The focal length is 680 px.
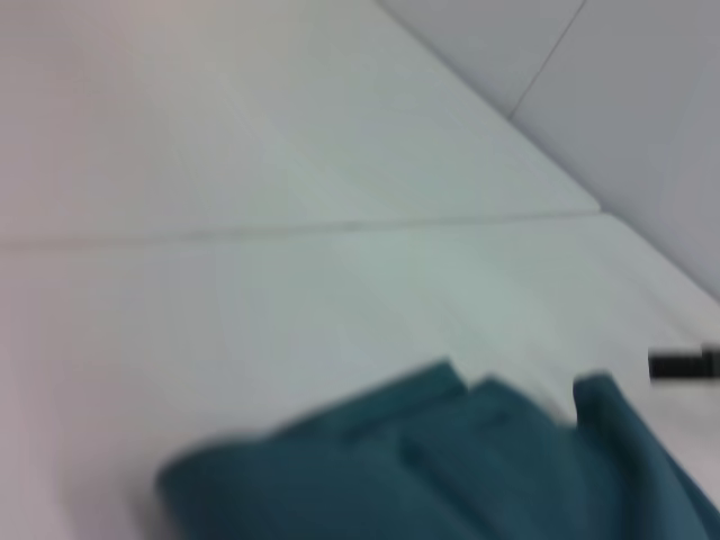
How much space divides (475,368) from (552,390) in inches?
2.58

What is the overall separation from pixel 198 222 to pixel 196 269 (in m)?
0.047

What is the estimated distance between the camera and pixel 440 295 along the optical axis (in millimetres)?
510

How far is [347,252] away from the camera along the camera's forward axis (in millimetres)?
494

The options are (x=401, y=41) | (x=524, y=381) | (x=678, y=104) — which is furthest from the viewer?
(x=401, y=41)

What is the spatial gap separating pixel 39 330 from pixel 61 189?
114 mm

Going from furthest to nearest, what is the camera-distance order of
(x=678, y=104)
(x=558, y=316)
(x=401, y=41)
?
(x=401, y=41) → (x=678, y=104) → (x=558, y=316)

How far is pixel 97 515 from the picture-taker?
26.5 cm

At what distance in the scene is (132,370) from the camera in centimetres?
32.6

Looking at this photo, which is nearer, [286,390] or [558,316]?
[286,390]

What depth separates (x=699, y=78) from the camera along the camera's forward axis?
2.569ft

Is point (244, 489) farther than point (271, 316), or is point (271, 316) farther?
point (271, 316)

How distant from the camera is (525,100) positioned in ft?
3.058

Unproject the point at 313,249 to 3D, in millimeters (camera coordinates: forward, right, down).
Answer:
(478, -27, -18)

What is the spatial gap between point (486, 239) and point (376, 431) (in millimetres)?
304

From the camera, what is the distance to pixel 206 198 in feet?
1.519

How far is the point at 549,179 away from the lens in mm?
843

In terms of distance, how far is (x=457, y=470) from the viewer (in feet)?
1.133

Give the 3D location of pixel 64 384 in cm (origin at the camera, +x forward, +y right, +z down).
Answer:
(30.4, -12.6, 4.8)

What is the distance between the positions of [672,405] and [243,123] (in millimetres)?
414

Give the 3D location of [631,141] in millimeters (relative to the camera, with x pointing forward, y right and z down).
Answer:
(840, 339, -163)

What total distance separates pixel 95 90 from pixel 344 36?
1.517 feet

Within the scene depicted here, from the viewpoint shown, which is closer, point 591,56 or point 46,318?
point 46,318
